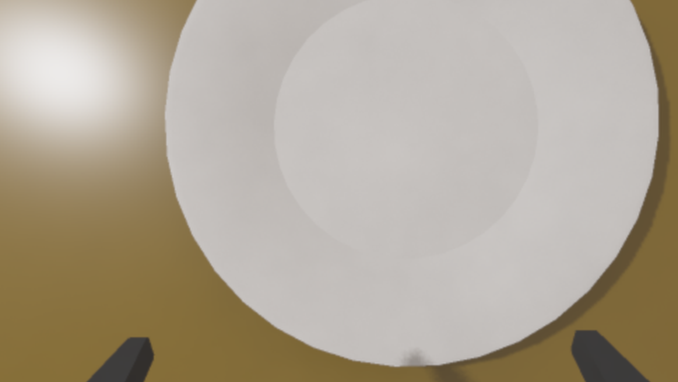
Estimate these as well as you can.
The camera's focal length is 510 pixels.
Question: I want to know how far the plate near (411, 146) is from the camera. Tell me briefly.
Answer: The plate near (411, 146) is at a depth of 23.1 centimetres.

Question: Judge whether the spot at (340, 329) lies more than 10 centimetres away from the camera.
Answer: yes

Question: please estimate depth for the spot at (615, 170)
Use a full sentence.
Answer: By my estimate, the spot at (615, 170) is 21.4 centimetres from the camera.

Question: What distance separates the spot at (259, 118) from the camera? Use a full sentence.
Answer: From the lens, the spot at (259, 118) is about 23.3 centimetres away.

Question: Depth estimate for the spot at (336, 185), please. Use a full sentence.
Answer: The estimated depth of the spot at (336, 185) from the camera is 23.3 centimetres.

